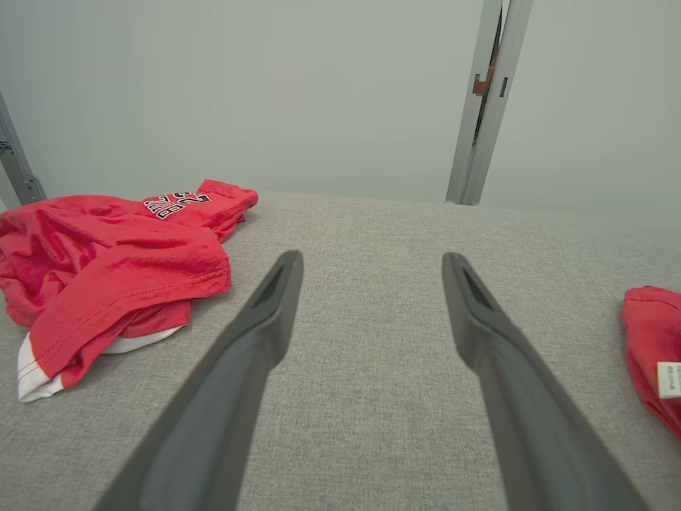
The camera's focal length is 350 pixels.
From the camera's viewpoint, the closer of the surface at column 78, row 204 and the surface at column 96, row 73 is the surface at column 78, row 204.
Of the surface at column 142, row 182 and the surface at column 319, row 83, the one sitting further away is the surface at column 142, row 182.
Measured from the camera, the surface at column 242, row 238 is 353mm away.
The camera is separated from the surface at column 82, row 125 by 744mm.
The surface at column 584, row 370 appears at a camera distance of 224mm.
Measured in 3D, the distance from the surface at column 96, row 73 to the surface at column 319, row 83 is 449mm.
